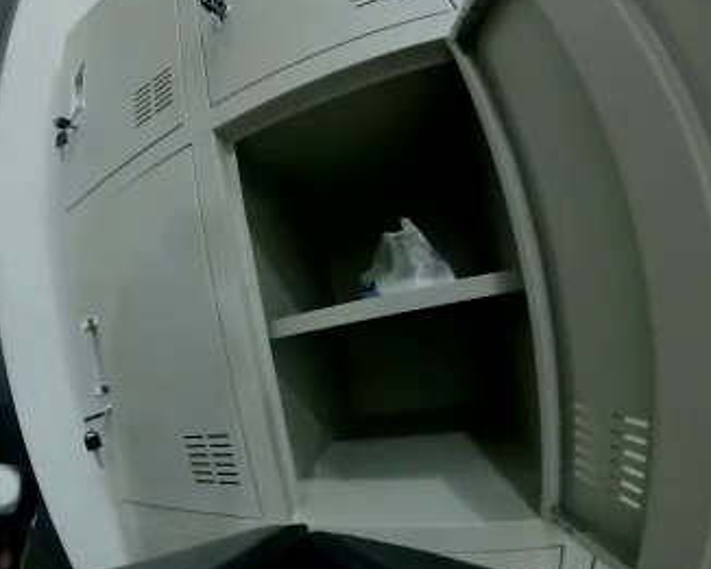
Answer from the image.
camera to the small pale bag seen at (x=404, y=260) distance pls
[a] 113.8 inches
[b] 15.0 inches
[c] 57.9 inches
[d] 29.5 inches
b
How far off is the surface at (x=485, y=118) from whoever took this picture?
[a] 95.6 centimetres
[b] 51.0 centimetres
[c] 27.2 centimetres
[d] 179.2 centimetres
c
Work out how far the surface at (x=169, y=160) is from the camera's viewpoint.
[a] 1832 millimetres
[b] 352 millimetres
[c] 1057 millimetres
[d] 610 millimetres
b
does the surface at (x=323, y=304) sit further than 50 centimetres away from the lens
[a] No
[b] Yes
b
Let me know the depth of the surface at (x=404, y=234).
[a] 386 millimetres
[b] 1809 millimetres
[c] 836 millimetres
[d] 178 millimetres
a
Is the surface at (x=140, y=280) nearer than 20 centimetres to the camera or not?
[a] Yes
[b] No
b
